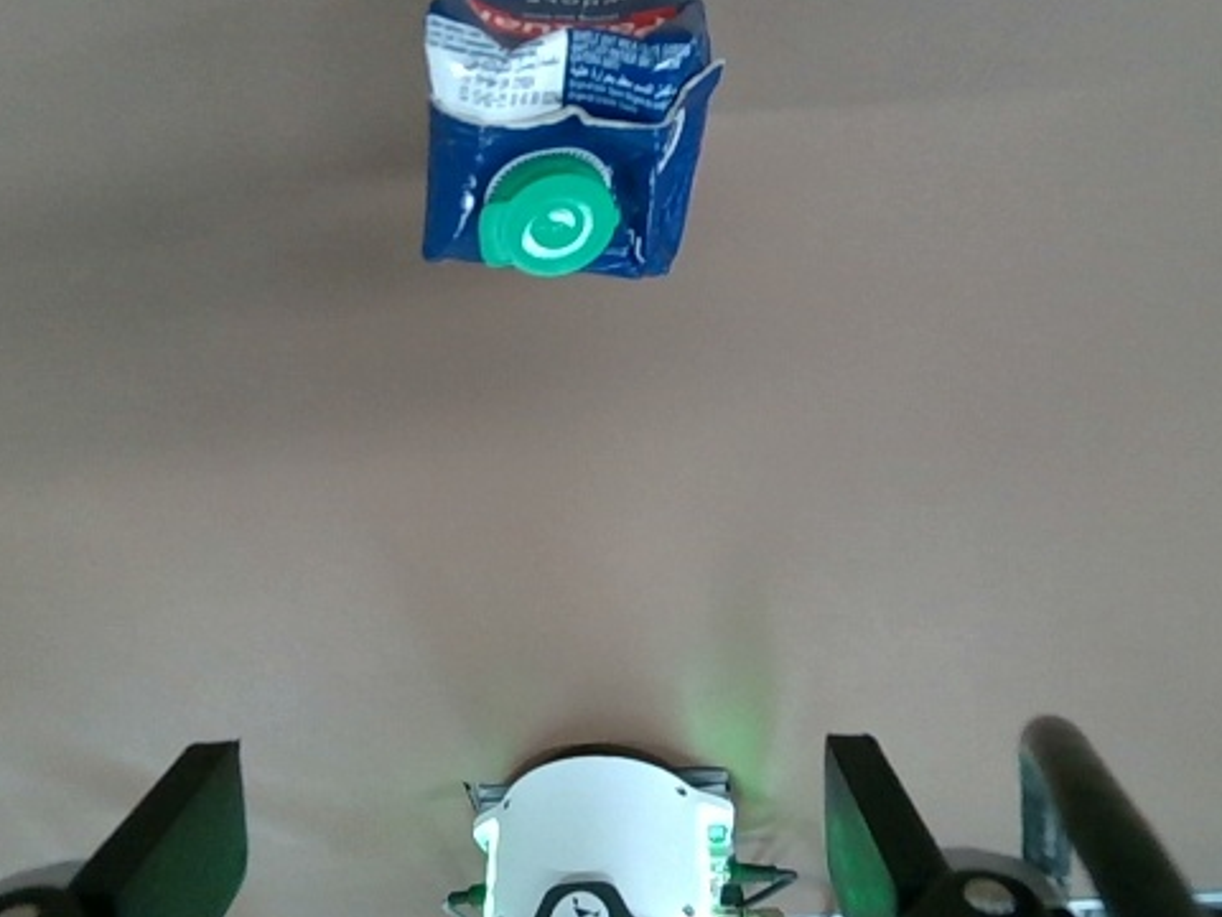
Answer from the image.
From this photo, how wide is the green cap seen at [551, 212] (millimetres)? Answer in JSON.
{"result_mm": 34}
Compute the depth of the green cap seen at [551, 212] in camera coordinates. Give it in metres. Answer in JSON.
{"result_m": 0.246}
